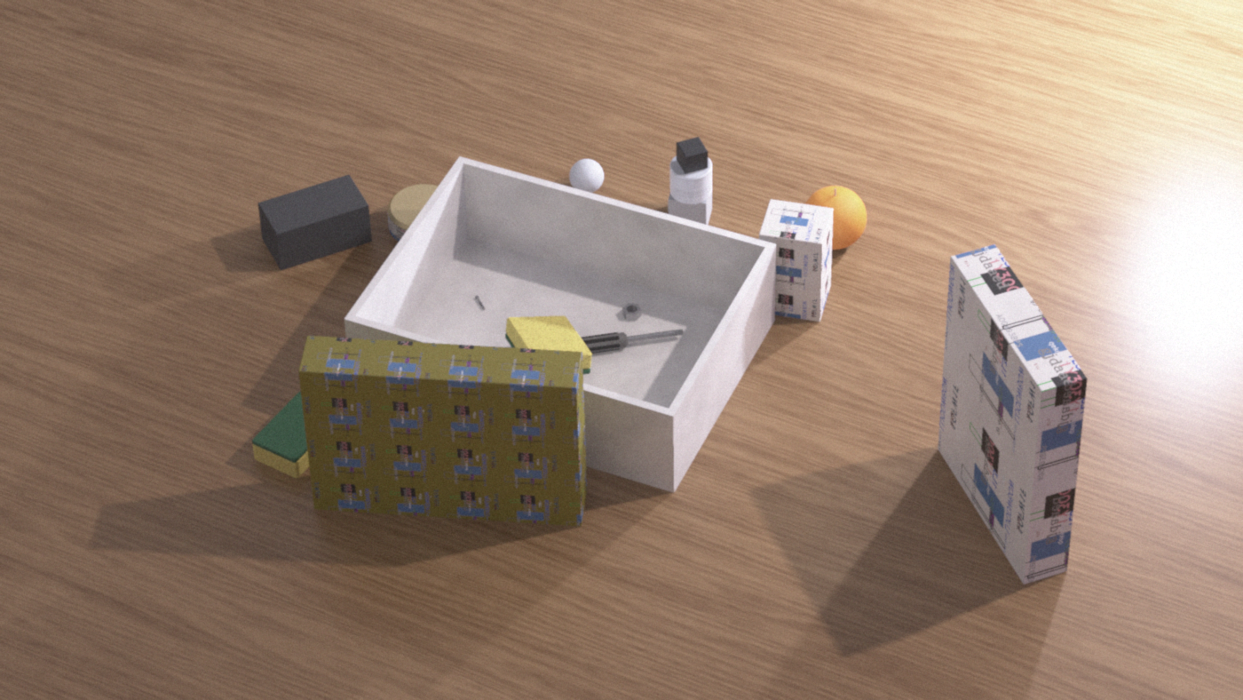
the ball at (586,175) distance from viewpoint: 421 cm
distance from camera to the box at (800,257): 400 cm
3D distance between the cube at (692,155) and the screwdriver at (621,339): 25 cm
